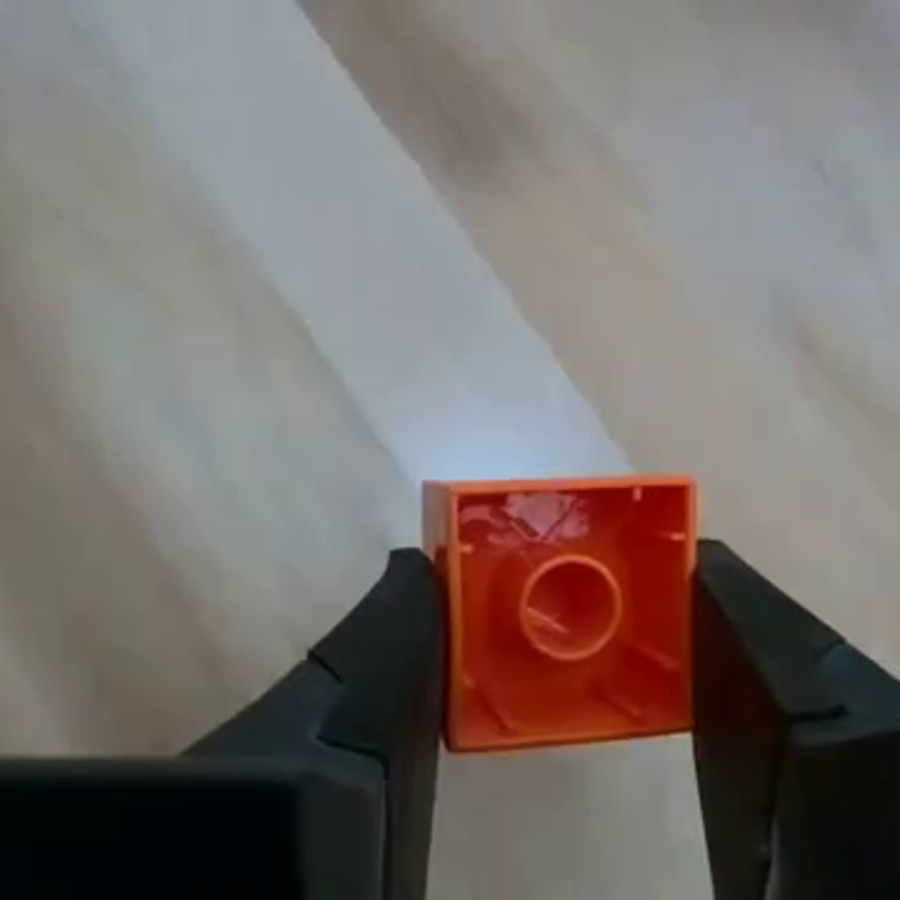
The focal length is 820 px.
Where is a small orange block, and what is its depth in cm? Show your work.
Position in the image: (566, 553)
Opposite edges: (559, 482), (566, 744)
Span in the image = √((566 - 559)² + (744 - 482)²) = 262 px
Actual span ≈ 3.1 cm
Distance from the camera = focal length · actual span / span in the image = 820 · 3.1 / 262 = 9.7 cm
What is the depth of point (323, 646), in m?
0.08
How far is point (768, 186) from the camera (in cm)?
19.8
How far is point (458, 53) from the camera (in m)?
0.20
